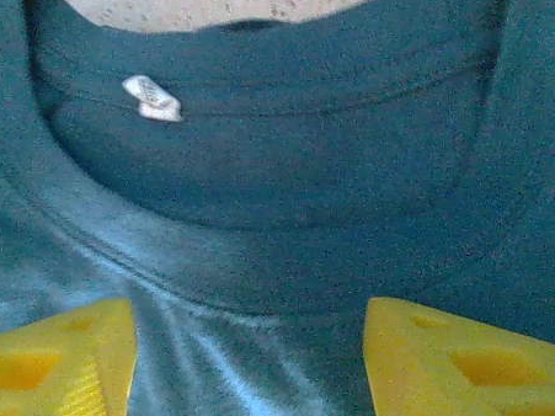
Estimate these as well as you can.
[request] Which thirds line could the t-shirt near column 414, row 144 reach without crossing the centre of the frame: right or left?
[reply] right
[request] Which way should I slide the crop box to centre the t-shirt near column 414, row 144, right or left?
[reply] right
